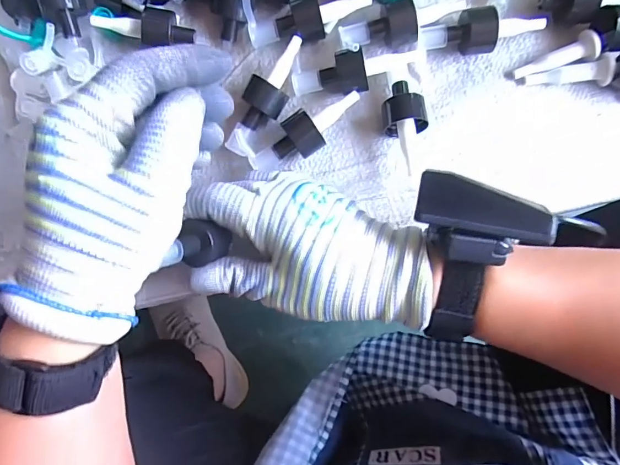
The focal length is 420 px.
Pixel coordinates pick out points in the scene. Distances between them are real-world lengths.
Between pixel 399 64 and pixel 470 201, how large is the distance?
137 millimetres

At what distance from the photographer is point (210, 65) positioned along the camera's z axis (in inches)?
8.39

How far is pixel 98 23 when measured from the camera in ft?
0.975

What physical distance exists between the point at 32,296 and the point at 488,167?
11.91 inches

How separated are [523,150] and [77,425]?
34.2cm

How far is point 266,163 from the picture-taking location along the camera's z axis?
11.92 inches

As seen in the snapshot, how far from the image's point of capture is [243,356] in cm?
72.8

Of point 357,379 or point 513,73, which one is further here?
point 357,379

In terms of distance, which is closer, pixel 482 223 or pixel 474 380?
pixel 482 223

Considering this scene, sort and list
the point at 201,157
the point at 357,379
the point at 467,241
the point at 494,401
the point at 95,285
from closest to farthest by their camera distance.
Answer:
1. the point at 95,285
2. the point at 467,241
3. the point at 201,157
4. the point at 494,401
5. the point at 357,379

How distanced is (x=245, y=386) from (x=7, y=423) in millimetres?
533

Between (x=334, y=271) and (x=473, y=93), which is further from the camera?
(x=473, y=93)

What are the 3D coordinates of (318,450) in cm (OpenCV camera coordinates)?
(0.7, 17.6, 34.2)

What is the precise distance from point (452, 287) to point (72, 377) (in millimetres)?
194

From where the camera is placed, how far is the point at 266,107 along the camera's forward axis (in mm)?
298

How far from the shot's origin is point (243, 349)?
0.728 meters

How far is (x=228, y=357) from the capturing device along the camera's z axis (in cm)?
67.7

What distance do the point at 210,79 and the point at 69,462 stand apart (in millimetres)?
206

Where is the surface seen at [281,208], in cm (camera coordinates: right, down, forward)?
(-1.6, -1.4, 24.0)

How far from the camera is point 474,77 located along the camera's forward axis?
0.317m

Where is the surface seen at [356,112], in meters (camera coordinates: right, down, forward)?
(0.035, -0.090, 0.319)

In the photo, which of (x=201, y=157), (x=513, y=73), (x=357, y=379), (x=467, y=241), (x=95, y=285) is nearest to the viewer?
(x=95, y=285)

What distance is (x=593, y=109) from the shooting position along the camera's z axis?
31.5 cm
